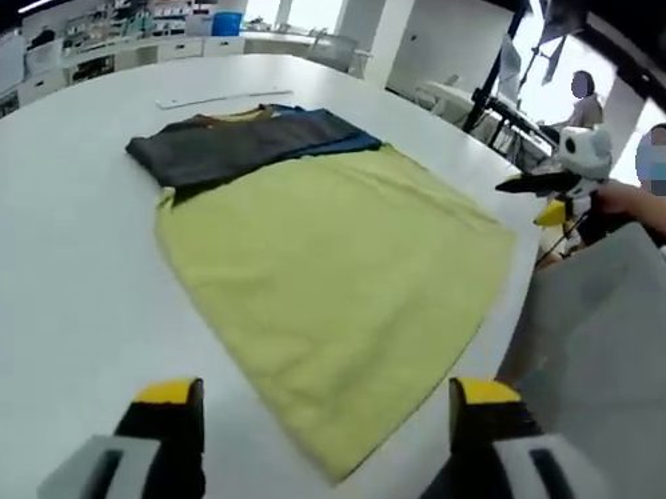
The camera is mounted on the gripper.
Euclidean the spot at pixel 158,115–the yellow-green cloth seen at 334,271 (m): 0.40
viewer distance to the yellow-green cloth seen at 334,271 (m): 0.21
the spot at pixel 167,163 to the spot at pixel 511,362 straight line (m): 0.38
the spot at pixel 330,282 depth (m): 0.20
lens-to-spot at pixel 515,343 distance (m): 0.20
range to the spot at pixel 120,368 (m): 0.12
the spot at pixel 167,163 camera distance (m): 0.25
